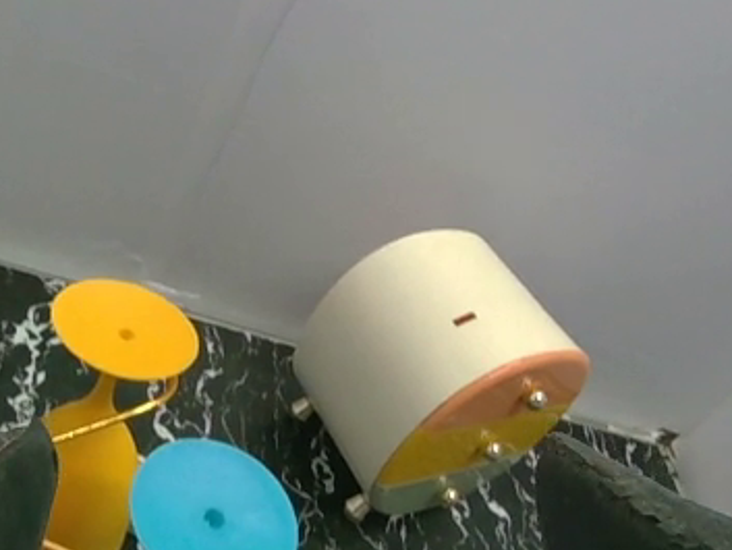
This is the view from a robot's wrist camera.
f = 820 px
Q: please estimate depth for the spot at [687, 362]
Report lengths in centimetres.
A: About 111.4 cm.
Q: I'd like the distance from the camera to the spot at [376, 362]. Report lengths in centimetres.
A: About 72.5 cm.
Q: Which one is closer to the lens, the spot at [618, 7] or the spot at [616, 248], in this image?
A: The spot at [618, 7].
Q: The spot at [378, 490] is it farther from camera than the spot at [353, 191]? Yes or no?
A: No.
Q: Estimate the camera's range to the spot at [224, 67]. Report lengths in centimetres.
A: About 77.0 cm.
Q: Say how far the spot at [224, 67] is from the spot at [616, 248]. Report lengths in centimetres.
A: About 49.5 cm.
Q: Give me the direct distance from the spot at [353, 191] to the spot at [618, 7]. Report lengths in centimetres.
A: About 30.6 cm.
